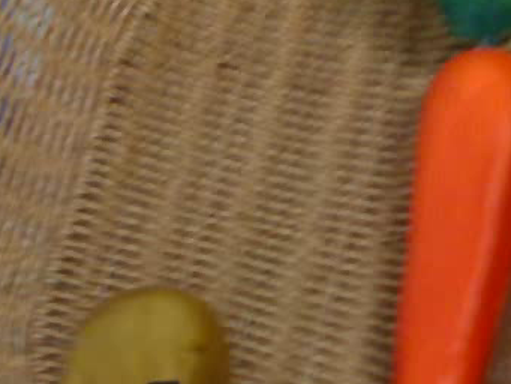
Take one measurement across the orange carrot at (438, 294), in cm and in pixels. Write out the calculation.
Actual size ≈ 3.5 cm
Endpoints: (400, 289), (505, 304)
Apparent size = √((505 - 400)² + (304 - 289)²) = 106 px
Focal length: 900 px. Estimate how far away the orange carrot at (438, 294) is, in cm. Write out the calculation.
Depth = focal length · actual size / apparent size = 900 · 3.5 / 106 = 29.7 cm
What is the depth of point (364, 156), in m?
0.351
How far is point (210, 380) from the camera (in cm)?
31.2
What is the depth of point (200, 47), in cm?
38.0
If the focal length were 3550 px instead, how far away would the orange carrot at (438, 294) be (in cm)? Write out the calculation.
Depth = focal length · actual size / apparent size = 3550 · 3.5 / 106 = 117.2 cm
